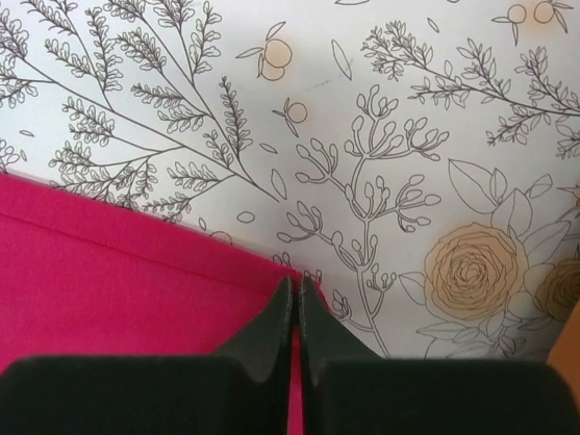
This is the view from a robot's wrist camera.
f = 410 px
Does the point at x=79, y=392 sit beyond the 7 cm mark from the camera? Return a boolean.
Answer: false
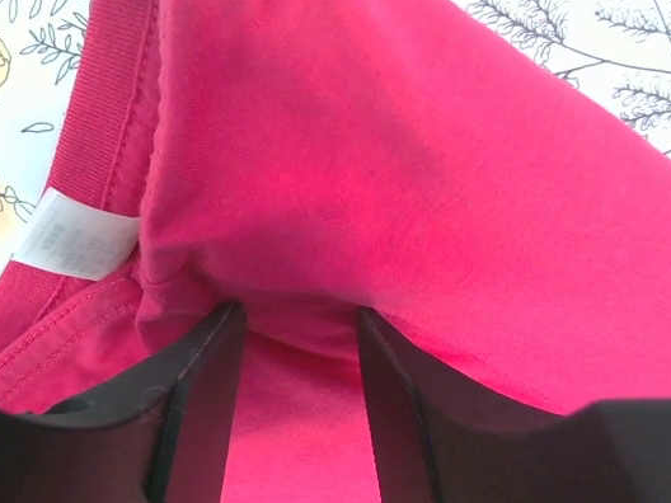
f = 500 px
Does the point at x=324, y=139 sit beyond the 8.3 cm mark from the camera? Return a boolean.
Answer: true
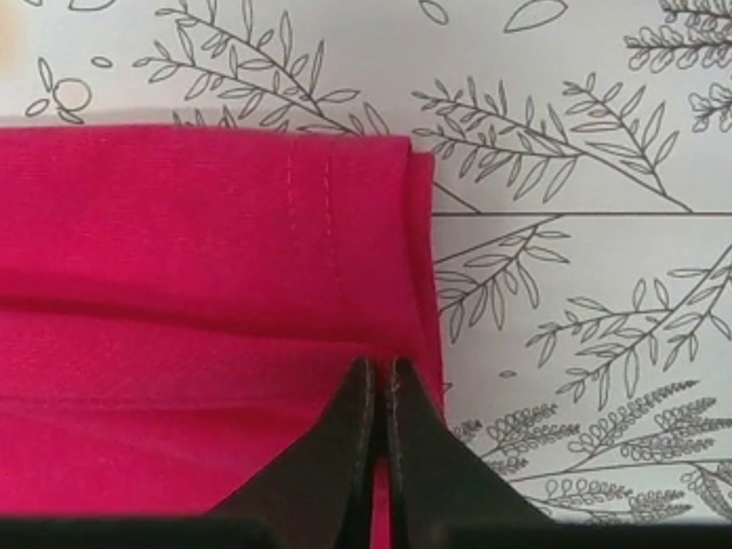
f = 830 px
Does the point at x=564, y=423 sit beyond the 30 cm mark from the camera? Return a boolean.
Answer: false
